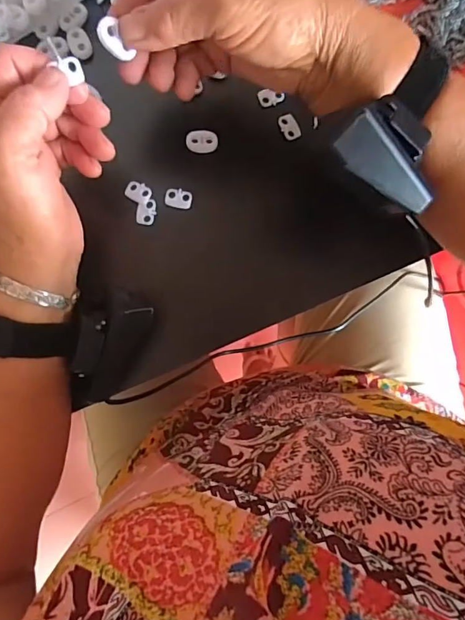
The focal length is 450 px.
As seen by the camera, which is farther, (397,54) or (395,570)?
(397,54)

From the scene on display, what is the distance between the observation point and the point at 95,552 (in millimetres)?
225

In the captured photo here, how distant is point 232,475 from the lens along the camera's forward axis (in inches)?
9.66

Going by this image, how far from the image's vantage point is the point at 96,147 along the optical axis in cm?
26.6

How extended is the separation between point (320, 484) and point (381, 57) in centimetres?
21.3

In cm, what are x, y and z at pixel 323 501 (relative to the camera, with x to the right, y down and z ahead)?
(4.2, 9.0, 21.4)

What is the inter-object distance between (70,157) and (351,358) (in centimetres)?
35.6

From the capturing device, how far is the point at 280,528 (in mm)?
201

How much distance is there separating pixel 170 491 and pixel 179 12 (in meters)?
0.247

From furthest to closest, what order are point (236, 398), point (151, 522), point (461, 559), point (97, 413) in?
point (97, 413) > point (236, 398) > point (151, 522) > point (461, 559)

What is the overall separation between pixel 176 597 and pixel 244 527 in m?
0.042

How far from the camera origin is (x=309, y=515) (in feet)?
0.684

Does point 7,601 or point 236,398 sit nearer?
point 7,601

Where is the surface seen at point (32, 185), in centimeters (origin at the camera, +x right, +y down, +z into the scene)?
(-9.7, -6.0, 21.5)

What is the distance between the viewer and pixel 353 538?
0.197 metres

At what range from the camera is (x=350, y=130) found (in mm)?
222

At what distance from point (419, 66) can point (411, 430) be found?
0.185m

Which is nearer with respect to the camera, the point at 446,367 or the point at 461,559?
the point at 461,559

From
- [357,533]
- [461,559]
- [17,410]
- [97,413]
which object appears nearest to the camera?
[461,559]

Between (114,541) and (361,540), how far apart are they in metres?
0.118

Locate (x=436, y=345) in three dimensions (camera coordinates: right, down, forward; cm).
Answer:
(24.0, 4.2, 54.3)

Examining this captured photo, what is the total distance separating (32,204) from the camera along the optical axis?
0.715 feet

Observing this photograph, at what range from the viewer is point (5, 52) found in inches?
8.51
